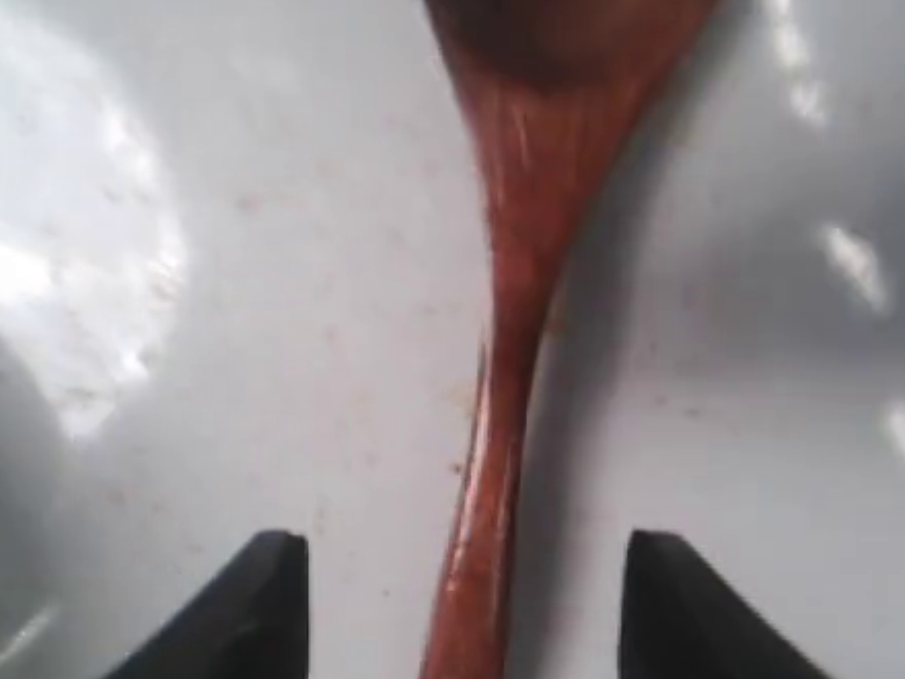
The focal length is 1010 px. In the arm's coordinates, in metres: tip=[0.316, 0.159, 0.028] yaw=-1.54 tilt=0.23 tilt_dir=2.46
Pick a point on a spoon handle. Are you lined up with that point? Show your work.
Spoon handle: at (461, 675)
Spot straight below the gripper: (504, 433)
Gap right in the image ≈ -0.006 m
Gap up in the image ≈ -0.050 m
Image right, in the arm's axes = (cos(yaw), sin(yaw)) = (cos(-1.54), sin(-1.54)) = (0.031, -1.000)
Image up, in the arm's axes = (-sin(yaw), cos(yaw)) = (1.000, 0.031)
Move = gap right × image right + gap up × image up = -0.006 × (0.031, -1.000) + (-0.050) × (1.000, 0.031) = (-0.050, 0.004) m
Target = tip + move = (0.316, 0.159) + (-0.050, 0.004) = (0.266, 0.163) m
Distance to move = √((-0.050)² + 0.004²) = 0.050 m
Lined up (within 0.02 m)? 0.050 ≥ 0.02, so no
